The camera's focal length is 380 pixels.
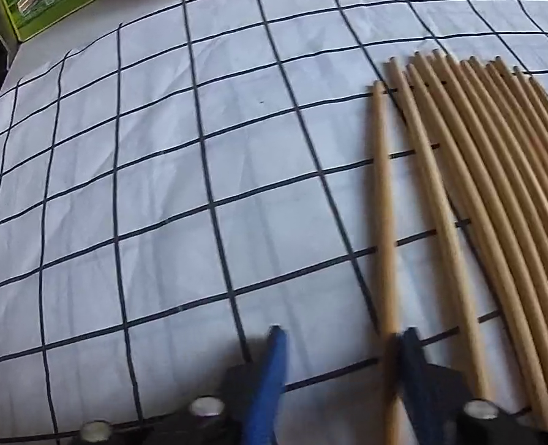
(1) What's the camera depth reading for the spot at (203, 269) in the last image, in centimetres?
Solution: 14.4
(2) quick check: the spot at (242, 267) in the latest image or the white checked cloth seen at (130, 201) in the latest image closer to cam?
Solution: spot at (242, 267) in the latest image
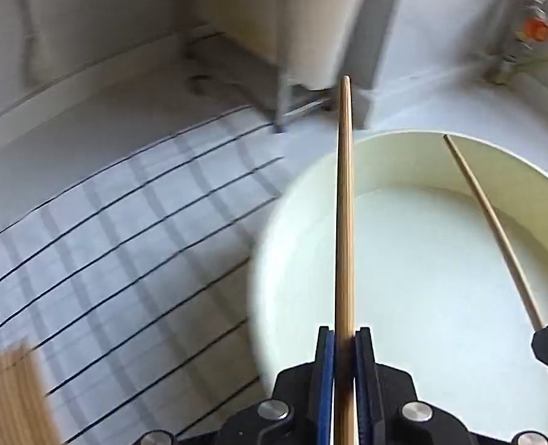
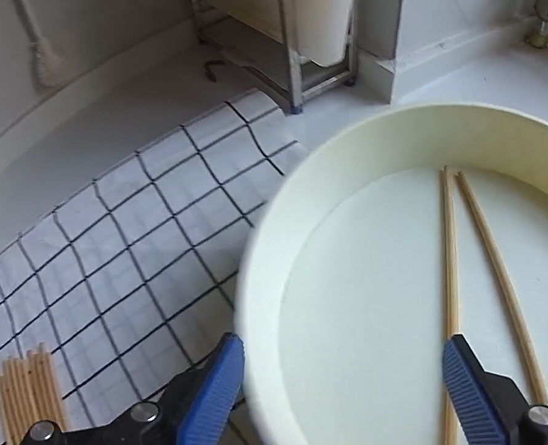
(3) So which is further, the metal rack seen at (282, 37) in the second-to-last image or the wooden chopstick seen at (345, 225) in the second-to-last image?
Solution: metal rack
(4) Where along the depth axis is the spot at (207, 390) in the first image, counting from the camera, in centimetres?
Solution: 12.3
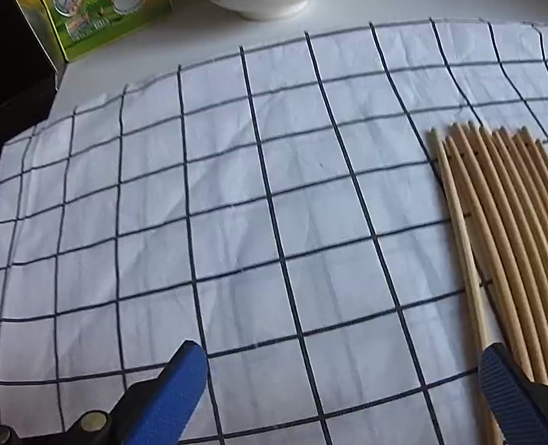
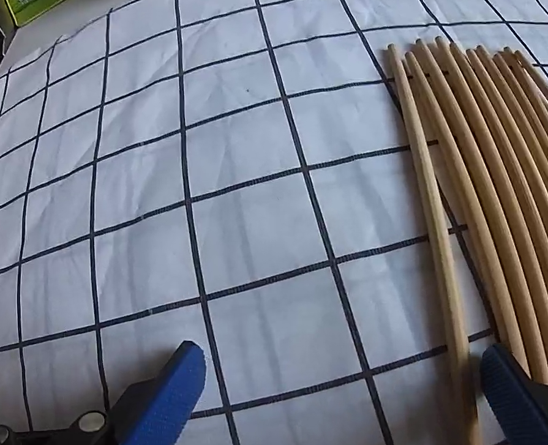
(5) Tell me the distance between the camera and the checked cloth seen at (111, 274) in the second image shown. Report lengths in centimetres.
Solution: 28.5
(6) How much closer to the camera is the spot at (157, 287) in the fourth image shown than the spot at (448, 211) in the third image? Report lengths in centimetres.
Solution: 5.2
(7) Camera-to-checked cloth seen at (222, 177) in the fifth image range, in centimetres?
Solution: 14.8
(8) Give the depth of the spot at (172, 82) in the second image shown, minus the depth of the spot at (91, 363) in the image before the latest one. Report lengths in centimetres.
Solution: 27.1
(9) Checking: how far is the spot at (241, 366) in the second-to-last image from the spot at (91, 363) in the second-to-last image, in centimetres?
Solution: 8.6
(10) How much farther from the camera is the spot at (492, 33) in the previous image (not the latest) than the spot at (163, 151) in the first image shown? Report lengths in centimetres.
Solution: 5.0
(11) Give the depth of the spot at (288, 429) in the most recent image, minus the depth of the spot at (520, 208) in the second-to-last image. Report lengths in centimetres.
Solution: -6.7
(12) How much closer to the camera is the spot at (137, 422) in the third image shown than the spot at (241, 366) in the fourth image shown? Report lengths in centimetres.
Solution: 9.2
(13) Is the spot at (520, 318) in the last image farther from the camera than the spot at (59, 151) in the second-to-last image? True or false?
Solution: False.
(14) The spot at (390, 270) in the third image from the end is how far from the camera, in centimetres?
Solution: 23.0
